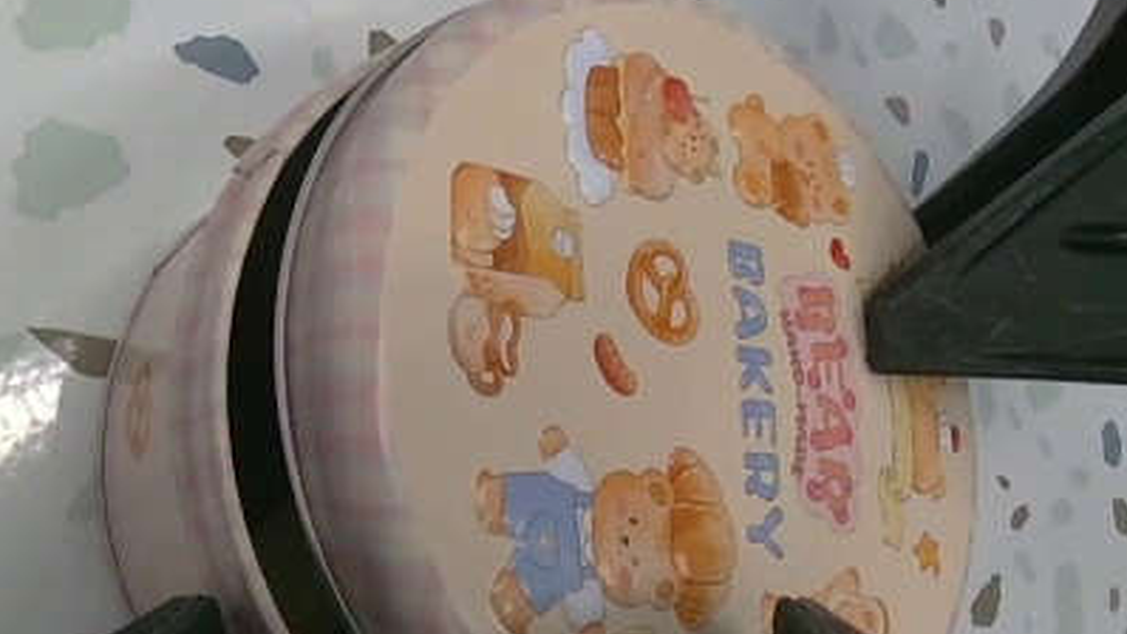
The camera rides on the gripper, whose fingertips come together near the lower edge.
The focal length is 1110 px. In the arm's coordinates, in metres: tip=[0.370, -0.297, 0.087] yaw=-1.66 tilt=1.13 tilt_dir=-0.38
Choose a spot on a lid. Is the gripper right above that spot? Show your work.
Lid: at (590, 428)
Going straight down, the gripper lands at: (495, 621)
Error right in the picture: about 0.009 m
Error up in the picture: about 0.025 m
Picture right, in the arm's axes = (cos(yaw), sin(yaw)) = (cos(-1.66), sin(-1.66)) = (-0.089, -0.996)
Picture up, in the arm's axes = (-sin(yaw), cos(yaw)) = (0.996, -0.089)
Move = error right * picture right + error up * picture up = 0.009 * (-0.089, -0.996) + 0.025 * (0.996, -0.089) = (0.024, -0.011) m
Target = tip + move = (0.370, -0.297) + (0.024, -0.011) = (0.394, -0.308) m
Distance to move = sqrt(0.024^2 + (-0.011)^2) = 0.026 m
Lined up (within 0.02 m)? 0.026 >= 0.02, so no
